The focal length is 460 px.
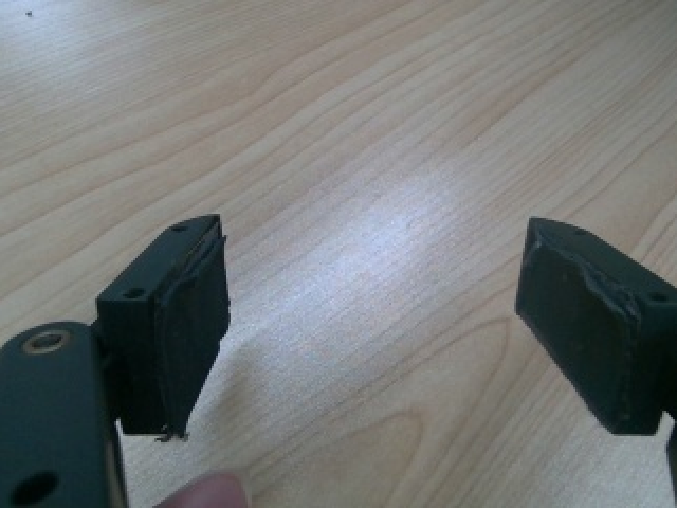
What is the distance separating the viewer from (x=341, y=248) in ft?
0.467

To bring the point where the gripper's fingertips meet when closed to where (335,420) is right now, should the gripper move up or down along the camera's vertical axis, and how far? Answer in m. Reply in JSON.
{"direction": "down", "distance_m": 0.047}

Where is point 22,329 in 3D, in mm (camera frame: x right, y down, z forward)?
(-84, 20, 122)

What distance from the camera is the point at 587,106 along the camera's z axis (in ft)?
0.608

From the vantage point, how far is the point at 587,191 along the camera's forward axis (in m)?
0.162

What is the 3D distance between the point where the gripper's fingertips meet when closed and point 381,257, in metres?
0.036

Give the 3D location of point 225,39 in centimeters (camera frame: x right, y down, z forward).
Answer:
(-4.6, -8.8, 18.9)

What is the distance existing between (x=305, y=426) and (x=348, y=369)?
1.8 centimetres

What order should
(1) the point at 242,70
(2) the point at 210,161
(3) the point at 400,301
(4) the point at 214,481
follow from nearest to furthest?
(4) the point at 214,481 → (3) the point at 400,301 → (2) the point at 210,161 → (1) the point at 242,70

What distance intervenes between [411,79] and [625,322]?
0.464ft

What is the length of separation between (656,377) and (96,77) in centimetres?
19.3

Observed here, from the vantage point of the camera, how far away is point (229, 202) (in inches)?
5.83

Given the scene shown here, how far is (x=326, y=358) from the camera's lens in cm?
12.5

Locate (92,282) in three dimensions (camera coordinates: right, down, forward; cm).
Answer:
(-7.0, 0.8, 13.0)

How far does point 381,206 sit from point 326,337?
0.160ft

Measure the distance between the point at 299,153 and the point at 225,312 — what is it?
6.9 centimetres

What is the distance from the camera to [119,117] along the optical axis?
16.2 centimetres

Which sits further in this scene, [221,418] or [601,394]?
[221,418]

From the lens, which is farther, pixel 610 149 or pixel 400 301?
pixel 610 149

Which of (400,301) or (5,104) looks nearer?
(400,301)

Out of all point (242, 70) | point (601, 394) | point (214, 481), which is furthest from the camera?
point (242, 70)

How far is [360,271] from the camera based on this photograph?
0.139m

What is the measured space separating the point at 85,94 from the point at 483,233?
0.149 m

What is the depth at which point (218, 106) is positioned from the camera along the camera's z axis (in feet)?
0.553

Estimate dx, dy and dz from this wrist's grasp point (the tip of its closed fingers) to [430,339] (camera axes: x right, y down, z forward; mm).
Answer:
(20, 29, 22)

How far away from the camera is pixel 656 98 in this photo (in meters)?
0.192

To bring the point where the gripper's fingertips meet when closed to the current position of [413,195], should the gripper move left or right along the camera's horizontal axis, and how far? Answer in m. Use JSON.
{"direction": "right", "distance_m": 0.019}
